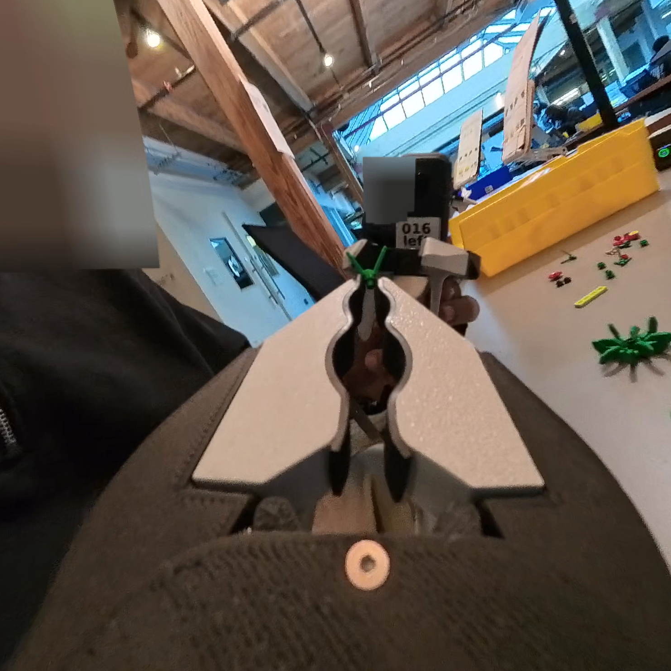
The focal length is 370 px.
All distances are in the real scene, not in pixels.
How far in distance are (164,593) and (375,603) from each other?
2.7 cm

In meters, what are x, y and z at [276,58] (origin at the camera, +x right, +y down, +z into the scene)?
(-0.688, -3.358, 4.291)

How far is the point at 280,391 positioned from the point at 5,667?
0.634 ft

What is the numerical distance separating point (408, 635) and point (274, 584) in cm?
1.8

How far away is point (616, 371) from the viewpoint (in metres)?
0.209

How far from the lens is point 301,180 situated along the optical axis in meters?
2.046

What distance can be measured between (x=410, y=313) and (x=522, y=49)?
165.8cm

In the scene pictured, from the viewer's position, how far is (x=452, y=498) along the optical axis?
0.218ft

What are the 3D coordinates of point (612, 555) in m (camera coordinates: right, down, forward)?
(0.042, 0.033, 0.053)

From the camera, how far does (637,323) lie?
0.238 meters

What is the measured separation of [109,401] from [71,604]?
244 mm

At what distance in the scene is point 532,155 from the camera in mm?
1273

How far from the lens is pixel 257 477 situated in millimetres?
68

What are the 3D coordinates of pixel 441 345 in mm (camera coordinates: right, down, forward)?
(28, 2, 94)

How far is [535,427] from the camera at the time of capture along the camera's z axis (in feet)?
0.236

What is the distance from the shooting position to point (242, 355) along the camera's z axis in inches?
3.78

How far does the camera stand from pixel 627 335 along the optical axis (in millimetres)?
232
